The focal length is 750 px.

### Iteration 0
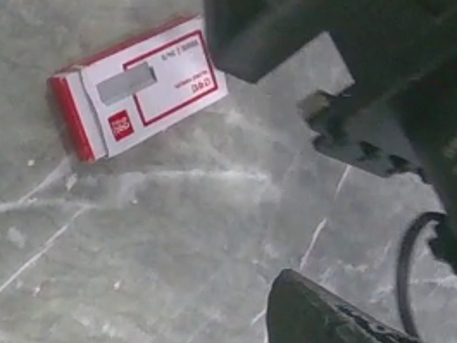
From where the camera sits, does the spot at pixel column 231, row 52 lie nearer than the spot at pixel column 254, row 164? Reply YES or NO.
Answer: YES
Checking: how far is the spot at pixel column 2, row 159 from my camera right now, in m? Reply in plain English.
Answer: From the lens, the spot at pixel column 2, row 159 is about 0.273m away.

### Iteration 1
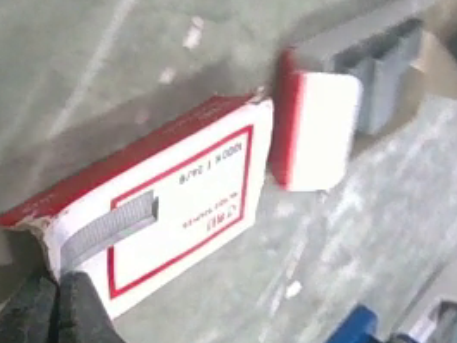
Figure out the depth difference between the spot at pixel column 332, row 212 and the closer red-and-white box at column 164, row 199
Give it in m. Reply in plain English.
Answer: The distance from the camera to the spot at pixel column 332, row 212 minus the distance to the red-and-white box at column 164, row 199 comes out to 0.114m.

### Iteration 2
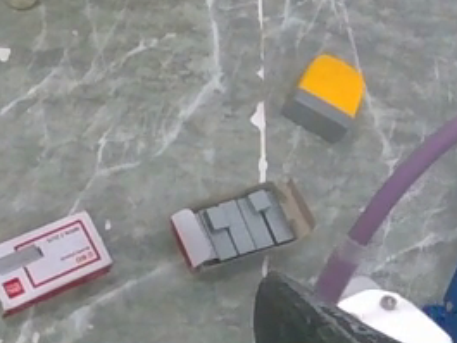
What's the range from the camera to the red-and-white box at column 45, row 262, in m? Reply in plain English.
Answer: The camera is separated from the red-and-white box at column 45, row 262 by 0.407m.

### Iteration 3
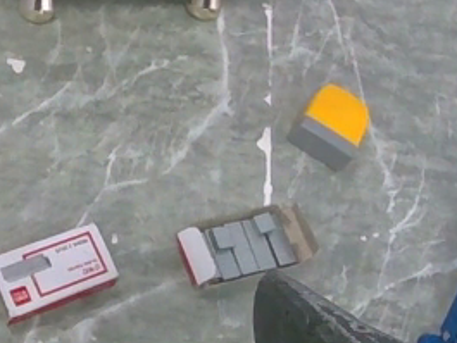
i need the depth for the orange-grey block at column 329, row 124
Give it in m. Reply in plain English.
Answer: The orange-grey block at column 329, row 124 is at a depth of 0.531m.
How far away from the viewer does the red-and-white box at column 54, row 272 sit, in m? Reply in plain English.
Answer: Relative to the camera, the red-and-white box at column 54, row 272 sits at a depth of 0.410m.
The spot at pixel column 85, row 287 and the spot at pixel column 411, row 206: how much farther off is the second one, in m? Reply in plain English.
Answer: From the camera, the spot at pixel column 411, row 206 is more distant than the spot at pixel column 85, row 287 by 0.140m.
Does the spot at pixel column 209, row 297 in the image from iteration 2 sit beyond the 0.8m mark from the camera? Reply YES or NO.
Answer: NO

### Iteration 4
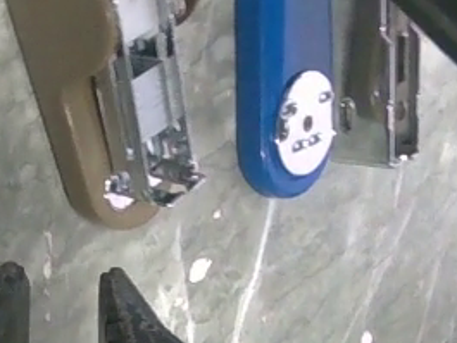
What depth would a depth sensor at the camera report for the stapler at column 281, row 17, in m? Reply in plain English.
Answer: From the lens, the stapler at column 281, row 17 is about 0.192m away.
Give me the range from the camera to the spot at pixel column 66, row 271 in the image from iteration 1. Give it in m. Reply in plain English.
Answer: The spot at pixel column 66, row 271 in the image from iteration 1 has a depth from the camera of 0.133m.
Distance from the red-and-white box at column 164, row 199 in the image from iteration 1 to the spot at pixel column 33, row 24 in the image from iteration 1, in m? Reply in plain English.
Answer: A string stretched from the spot at pixel column 33, row 24 in the image from iteration 1 to the red-and-white box at column 164, row 199 in the image from iteration 1 would measure 0.047m.

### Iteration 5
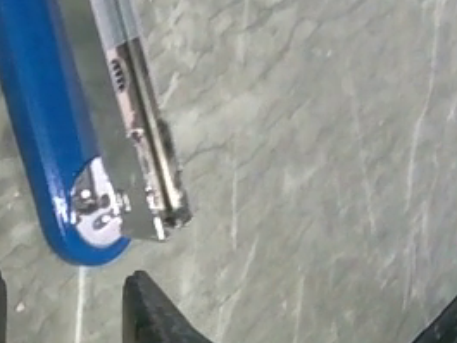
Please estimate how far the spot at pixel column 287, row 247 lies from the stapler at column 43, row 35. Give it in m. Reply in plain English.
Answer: Measured point to point, the spot at pixel column 287, row 247 and the stapler at column 43, row 35 are 0.162m apart.
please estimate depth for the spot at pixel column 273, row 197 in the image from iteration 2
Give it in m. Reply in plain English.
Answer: The distance from the camera to the spot at pixel column 273, row 197 in the image from iteration 2 is 0.491m.
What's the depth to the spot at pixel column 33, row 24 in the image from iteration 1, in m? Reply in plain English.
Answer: The camera is separated from the spot at pixel column 33, row 24 in the image from iteration 1 by 0.126m.
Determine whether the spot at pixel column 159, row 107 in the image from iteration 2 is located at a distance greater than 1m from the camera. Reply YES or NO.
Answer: NO
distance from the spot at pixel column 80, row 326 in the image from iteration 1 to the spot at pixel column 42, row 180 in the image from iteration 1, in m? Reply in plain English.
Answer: The vector from the spot at pixel column 80, row 326 in the image from iteration 1 to the spot at pixel column 42, row 180 in the image from iteration 1 has a length of 0.046m.
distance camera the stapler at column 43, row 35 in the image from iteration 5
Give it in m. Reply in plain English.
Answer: The stapler at column 43, row 35 in the image from iteration 5 has a depth from the camera of 0.198m.
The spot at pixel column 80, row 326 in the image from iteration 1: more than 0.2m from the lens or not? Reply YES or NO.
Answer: NO
